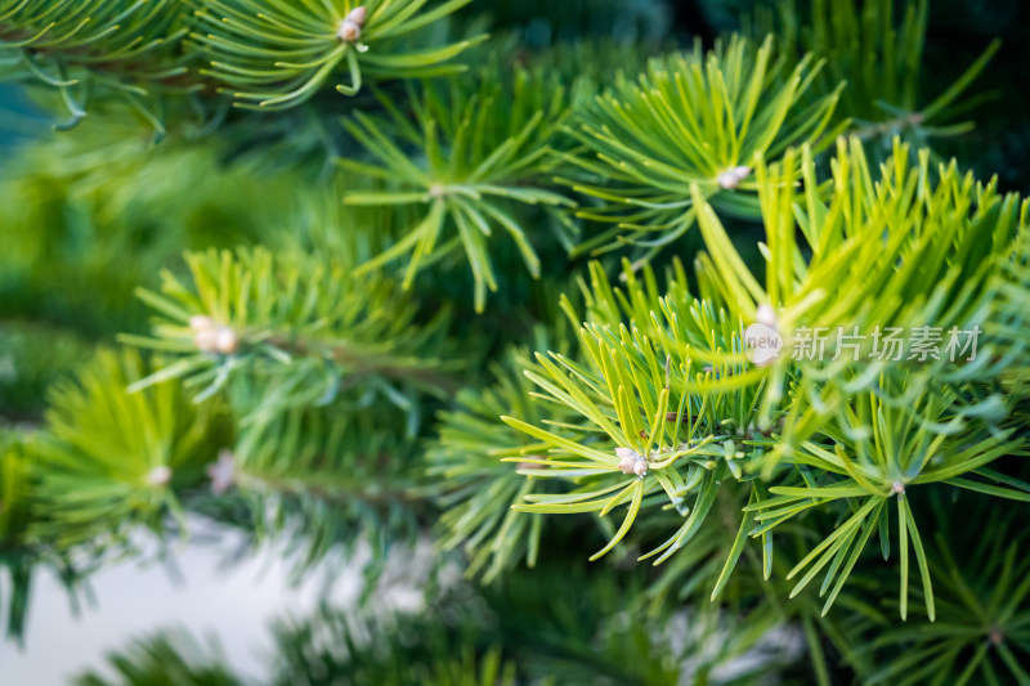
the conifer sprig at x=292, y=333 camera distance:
31.8 centimetres
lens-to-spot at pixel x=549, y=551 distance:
43.9 centimetres
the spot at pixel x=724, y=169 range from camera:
27.9 centimetres
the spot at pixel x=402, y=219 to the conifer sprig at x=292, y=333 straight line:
6.5 centimetres
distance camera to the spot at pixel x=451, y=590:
45.3 centimetres
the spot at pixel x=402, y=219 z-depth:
36.2 centimetres
